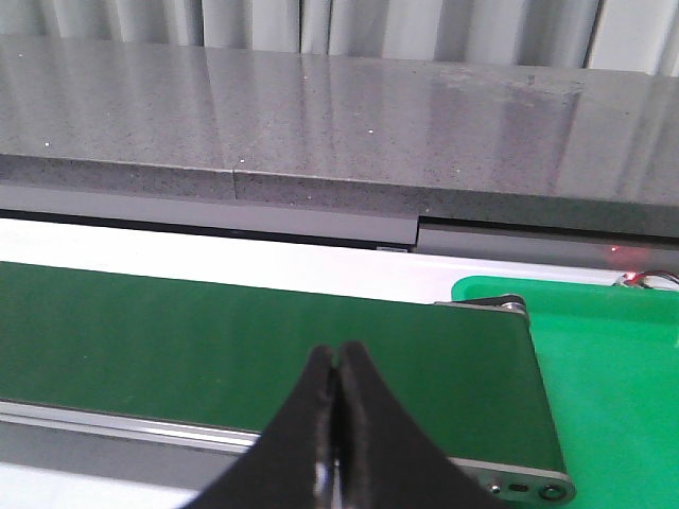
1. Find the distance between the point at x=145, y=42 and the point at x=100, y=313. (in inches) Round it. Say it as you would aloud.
thirty-seven inches
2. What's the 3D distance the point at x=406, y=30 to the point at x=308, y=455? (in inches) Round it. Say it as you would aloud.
forty-five inches
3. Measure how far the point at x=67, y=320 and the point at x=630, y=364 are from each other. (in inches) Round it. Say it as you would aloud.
nineteen inches
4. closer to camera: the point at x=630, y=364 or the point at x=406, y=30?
the point at x=630, y=364
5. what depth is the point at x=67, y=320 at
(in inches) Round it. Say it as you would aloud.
sixteen inches
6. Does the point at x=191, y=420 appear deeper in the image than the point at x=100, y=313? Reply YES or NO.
NO
